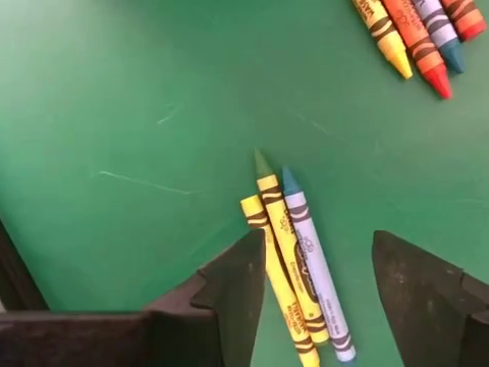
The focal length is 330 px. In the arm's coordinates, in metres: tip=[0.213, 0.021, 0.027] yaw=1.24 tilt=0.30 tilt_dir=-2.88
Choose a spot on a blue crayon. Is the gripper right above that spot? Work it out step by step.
Blue crayon: pixel (294, 198)
Going straight down, the gripper lands at: (327, 221)
Offset right in the picture ~ -0.014 m
Offset up in the picture ~ 0.010 m
Picture right, in the arm's axes = (cos(yaw), sin(yaw)) = (cos(1.24), sin(1.24)) = (0.325, 0.946)
Picture up, in the arm's axes = (-sin(yaw), cos(yaw)) = (-0.946, 0.325)
Move = offset right * picture right + offset up * picture up = -0.014 * (0.325, 0.946) + 0.010 * (-0.946, 0.325) = (-0.014, -0.010) m
New position = tip + move = (0.213, 0.021) + (-0.014, -0.010) = (0.199, 0.011) m
Distance to move = sqrt((-0.014)**2 + (-0.010)**2) = 0.017 m
Lined up (within 0.02 m)? 0.017 < 0.02, so yes
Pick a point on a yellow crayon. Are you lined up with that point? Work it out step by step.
Yellow crayon: pixel (252, 205)
Going straight down, the gripper lands at: (327, 221)
Offset right in the picture ~ -0.033 m
Offset up in the picture ~ 0.007 m
Picture right, in the arm's axes = (cos(yaw), sin(yaw)) = (cos(1.24), sin(1.24)) = (0.325, 0.946)
Picture up, in the arm's axes = (-sin(yaw), cos(yaw)) = (-0.946, 0.325)
Move = offset right * picture right + offset up * picture up = -0.033 * (0.325, 0.946) + 0.007 * (-0.946, 0.325) = (-0.017, -0.029) m
New position = tip + move = (0.213, 0.021) + (-0.017, -0.029) = (0.196, -0.008) m
Distance to move = sqrt((-0.017)**2 + (-0.029)**2) = 0.034 m
Lined up (within 0.02 m)? 0.034 >= 0.02, so no
